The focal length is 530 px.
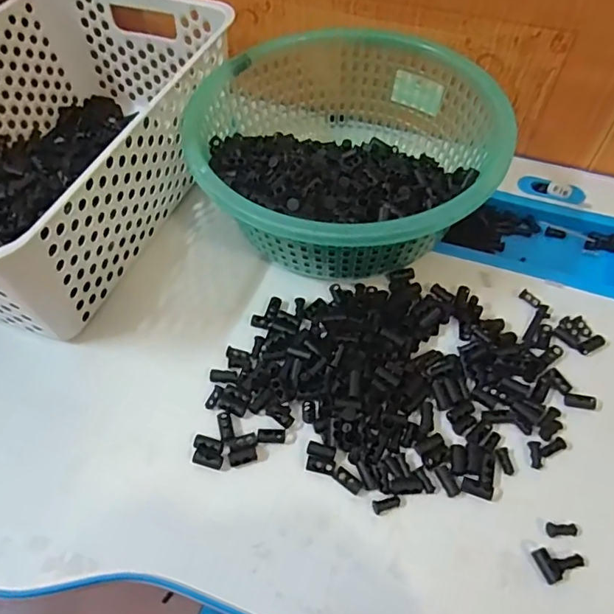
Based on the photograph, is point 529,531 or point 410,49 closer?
point 529,531

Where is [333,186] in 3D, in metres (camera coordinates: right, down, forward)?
(0.019, -0.086, 0.375)

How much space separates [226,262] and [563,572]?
0.310 m

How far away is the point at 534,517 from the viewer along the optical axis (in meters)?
0.312

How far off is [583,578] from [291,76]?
437mm

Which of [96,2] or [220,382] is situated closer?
[220,382]

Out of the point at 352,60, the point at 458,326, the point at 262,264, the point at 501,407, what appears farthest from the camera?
the point at 352,60

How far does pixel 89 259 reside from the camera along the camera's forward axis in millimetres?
358

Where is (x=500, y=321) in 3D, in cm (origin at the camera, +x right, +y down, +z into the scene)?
(14.1, 1.1, 38.6)

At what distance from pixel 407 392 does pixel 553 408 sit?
9.6cm

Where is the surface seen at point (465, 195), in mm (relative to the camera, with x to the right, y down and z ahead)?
(103, -72, 344)

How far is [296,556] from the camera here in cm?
29.9

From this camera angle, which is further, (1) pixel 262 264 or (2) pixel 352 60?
(2) pixel 352 60

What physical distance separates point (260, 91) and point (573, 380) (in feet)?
1.140

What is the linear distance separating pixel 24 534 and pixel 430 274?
1.064ft

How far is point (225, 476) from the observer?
0.323 m

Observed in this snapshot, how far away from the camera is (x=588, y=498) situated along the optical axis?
1.040 feet

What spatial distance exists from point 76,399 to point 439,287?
27.6 centimetres

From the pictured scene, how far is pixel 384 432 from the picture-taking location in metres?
0.335

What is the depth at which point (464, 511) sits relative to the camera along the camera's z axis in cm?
31.5

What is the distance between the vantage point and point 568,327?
0.386 meters

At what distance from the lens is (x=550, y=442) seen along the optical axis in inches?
13.17

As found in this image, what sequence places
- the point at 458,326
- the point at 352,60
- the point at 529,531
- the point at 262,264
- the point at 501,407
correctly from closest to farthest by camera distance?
the point at 529,531, the point at 501,407, the point at 458,326, the point at 262,264, the point at 352,60
